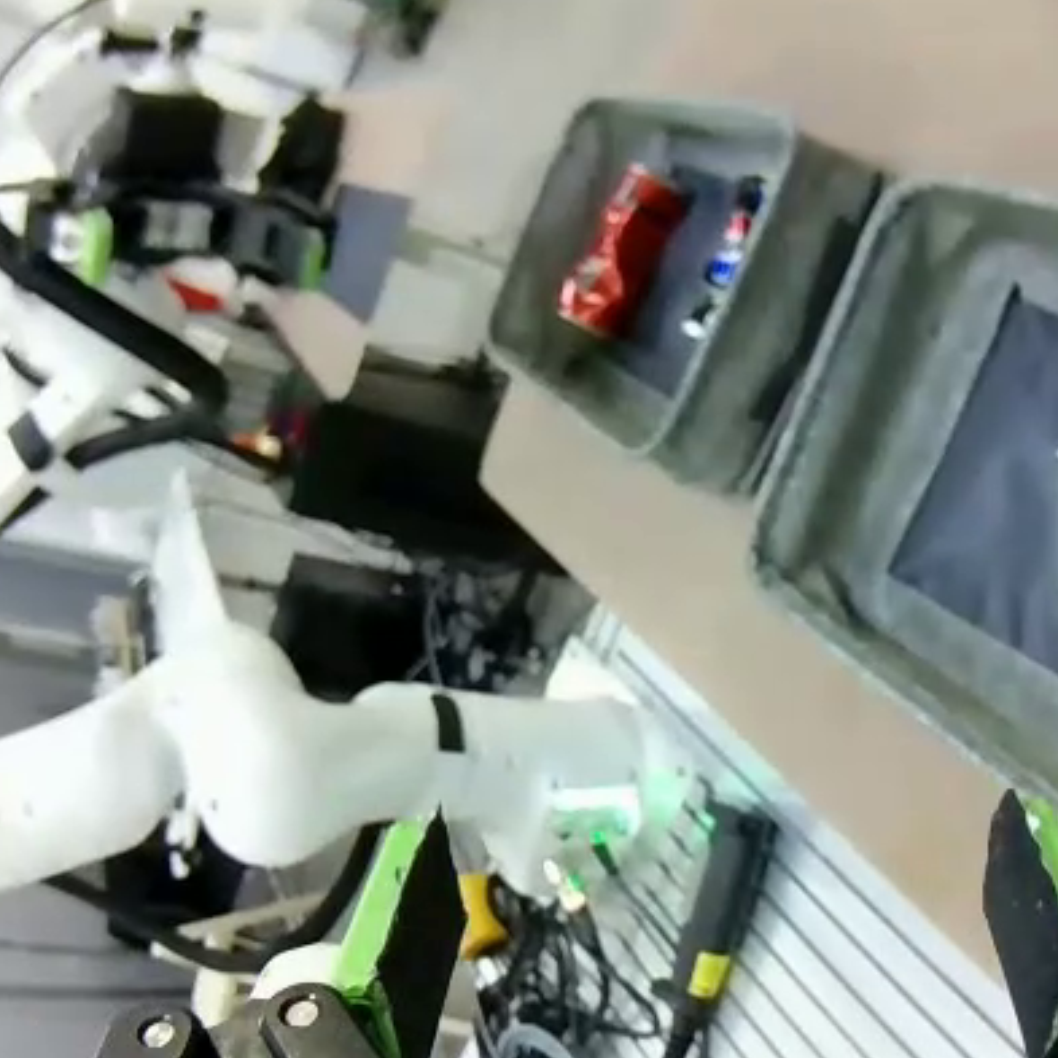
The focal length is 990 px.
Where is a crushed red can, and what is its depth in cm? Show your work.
Pixel: (604, 294)
Edges: (584, 326), (665, 179)
Span in the image = √((665 - 584)² + (326 - 179)²) = 168 px
Physical span ≈ 12.7 cm
Distance from the camera = focal length × physical span / span in the image = 990 × 12.7 / 168 = 74.8 cm
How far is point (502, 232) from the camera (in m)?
3.203
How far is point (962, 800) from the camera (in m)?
0.457
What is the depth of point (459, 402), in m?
2.203
